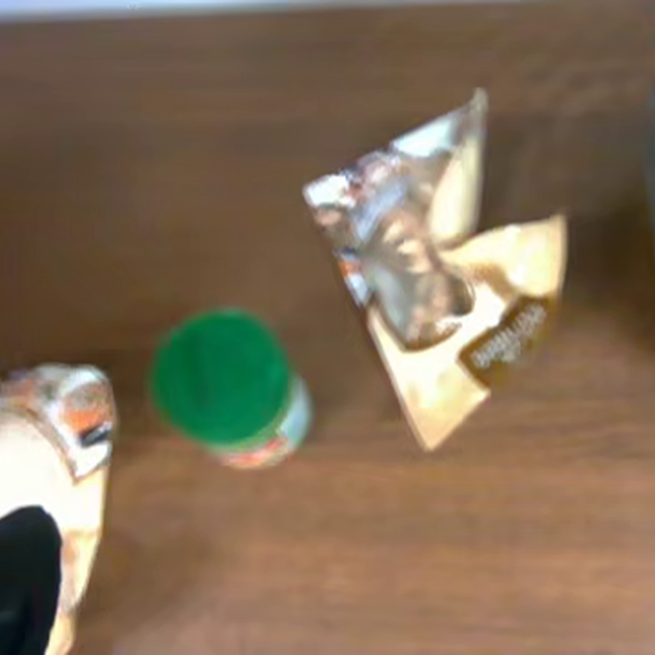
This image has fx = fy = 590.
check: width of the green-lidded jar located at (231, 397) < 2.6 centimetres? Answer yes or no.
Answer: No
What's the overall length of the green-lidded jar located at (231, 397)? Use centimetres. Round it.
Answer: Around 9 centimetres
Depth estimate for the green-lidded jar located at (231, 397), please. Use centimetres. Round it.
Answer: Around 29 centimetres
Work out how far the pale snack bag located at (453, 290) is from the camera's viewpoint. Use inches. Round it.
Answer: Around 14 inches
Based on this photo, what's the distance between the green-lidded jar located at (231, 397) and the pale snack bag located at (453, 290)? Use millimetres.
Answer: Around 145 millimetres
